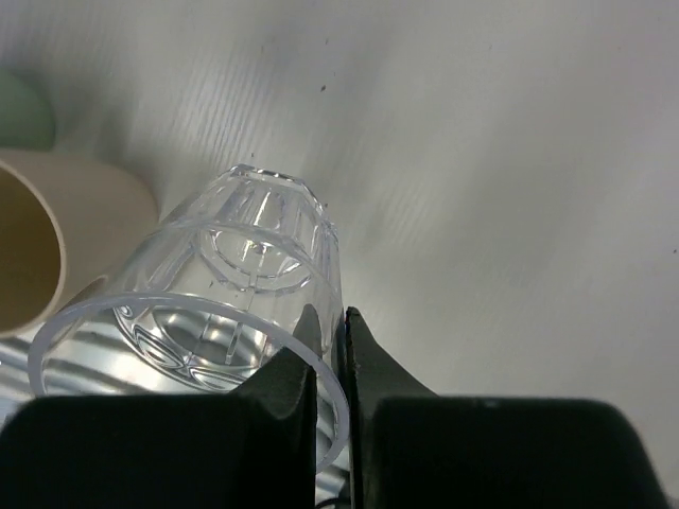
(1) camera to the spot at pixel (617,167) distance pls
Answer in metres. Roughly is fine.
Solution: Approximately 0.24 metres.
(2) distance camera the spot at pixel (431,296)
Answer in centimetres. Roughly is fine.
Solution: I'd estimate 27 centimetres.
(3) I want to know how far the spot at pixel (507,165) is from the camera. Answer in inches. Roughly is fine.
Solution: Roughly 10 inches.
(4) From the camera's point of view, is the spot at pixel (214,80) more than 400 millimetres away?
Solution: no
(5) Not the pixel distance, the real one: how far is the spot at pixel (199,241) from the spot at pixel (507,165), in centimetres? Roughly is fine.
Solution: Close to 18 centimetres.
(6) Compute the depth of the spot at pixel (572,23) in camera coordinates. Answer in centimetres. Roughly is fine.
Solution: Its depth is about 22 centimetres.
